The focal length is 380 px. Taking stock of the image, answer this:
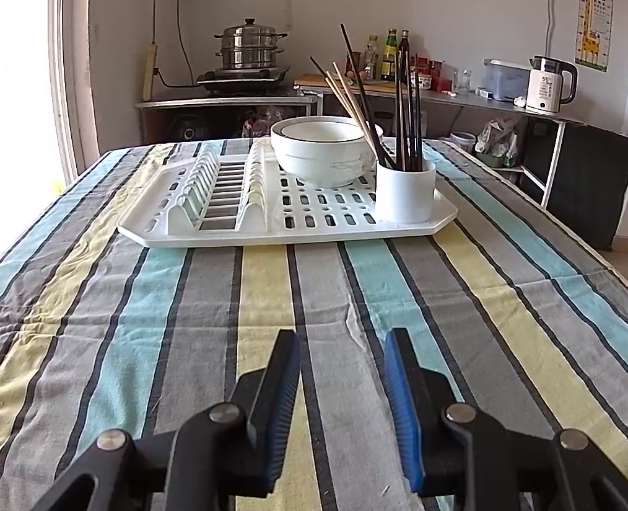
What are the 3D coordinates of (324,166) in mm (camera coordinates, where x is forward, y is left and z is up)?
(464, -13, 110)

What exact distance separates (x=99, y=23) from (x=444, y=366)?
139.9 centimetres

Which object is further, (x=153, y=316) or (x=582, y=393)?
(x=153, y=316)

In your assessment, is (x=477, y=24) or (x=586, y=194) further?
(x=586, y=194)

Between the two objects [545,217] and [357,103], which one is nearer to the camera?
[357,103]

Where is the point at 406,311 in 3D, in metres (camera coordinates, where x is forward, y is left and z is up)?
(0.303, -0.075, -0.046)

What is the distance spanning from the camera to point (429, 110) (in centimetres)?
166.3

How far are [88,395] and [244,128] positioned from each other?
137.9 centimetres

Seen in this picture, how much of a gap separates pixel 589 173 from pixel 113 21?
2248 millimetres

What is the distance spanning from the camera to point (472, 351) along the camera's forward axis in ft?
0.858

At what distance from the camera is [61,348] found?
24.7cm

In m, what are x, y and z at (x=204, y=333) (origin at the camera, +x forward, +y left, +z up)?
(0.276, 0.083, -0.059)

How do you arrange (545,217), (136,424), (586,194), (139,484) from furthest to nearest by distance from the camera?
1. (586,194)
2. (545,217)
3. (136,424)
4. (139,484)

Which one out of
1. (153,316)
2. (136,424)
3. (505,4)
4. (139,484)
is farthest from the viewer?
(505,4)

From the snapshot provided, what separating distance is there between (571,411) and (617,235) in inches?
85.55

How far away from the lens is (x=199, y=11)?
1.528 meters

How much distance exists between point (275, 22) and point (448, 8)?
0.826 m

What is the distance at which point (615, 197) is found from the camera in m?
1.582

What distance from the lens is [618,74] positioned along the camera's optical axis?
1.420 m

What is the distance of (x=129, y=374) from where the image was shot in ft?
0.771

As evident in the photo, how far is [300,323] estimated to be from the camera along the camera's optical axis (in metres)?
0.289

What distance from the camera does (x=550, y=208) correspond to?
159.5 centimetres

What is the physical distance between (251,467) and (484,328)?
26.0 centimetres
